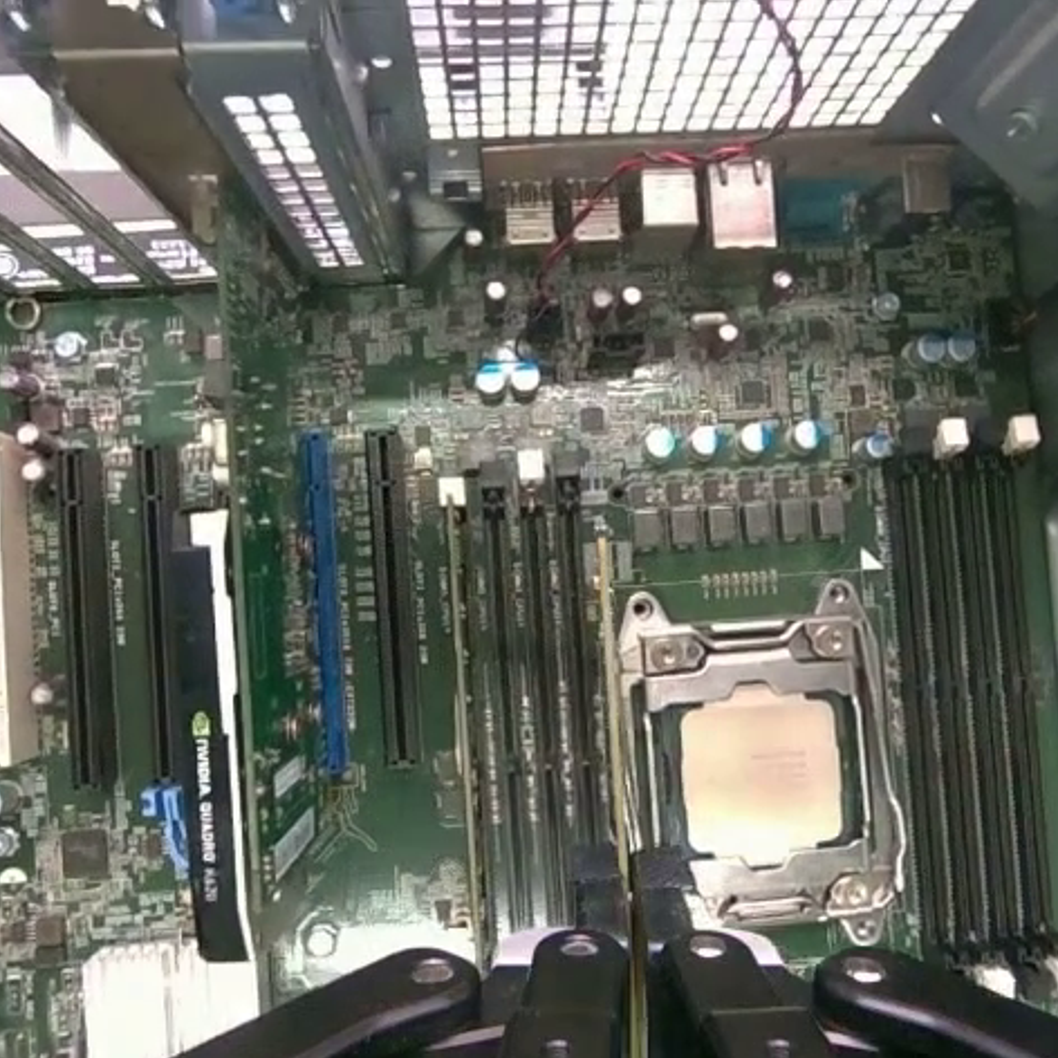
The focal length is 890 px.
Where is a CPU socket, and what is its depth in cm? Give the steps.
Pixel: (756, 713)
Endpoints: (747, 622), (783, 923)
Size in the image = sqrt((783 - 747)^2 + (923 - 622)^2) = 303 px
True size ≈ 8.3 cm
Depth = focal length * true size / size in the image = 890 * 8.3 / 303 = 24.4 cm
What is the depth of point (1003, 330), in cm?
25.7
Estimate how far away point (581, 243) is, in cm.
23.8
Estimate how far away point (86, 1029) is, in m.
0.23
